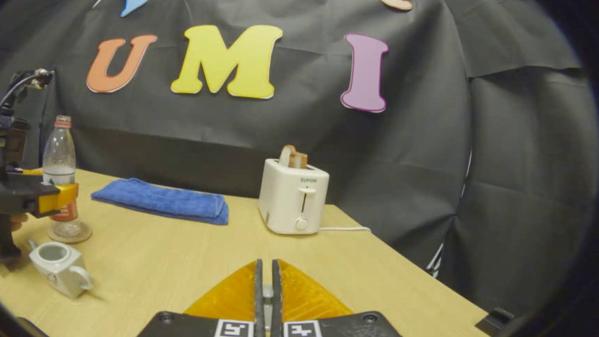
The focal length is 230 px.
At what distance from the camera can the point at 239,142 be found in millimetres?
645

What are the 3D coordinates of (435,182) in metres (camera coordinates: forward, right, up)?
(0.710, 0.487, -0.047)

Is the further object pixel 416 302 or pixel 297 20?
pixel 297 20

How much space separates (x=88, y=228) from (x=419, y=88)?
970 mm

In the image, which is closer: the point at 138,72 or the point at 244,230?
the point at 244,230

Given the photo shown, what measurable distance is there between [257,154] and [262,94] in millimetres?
204

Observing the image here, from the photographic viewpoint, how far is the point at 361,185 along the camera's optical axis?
0.714 metres

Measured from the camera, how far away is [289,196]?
458 millimetres

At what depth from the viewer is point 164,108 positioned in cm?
60.6

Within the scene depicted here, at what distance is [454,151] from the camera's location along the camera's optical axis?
0.689 meters

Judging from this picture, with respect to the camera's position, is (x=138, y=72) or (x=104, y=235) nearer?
(x=104, y=235)

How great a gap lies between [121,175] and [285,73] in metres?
0.672

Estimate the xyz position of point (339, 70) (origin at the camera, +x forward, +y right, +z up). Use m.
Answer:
(0.633, 0.132, 0.337)

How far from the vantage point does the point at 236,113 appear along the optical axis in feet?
2.086

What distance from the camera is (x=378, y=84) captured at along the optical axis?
644 millimetres

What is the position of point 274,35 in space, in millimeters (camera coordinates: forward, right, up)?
(613, -59, 481)

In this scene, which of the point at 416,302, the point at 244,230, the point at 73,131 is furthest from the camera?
the point at 73,131

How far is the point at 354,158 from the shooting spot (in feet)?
2.296

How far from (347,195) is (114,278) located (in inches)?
26.12

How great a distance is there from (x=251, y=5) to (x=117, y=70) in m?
0.556

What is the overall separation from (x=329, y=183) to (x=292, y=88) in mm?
342

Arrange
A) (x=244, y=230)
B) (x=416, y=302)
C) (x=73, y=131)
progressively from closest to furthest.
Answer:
(x=416, y=302) → (x=244, y=230) → (x=73, y=131)

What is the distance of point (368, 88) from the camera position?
0.645 meters
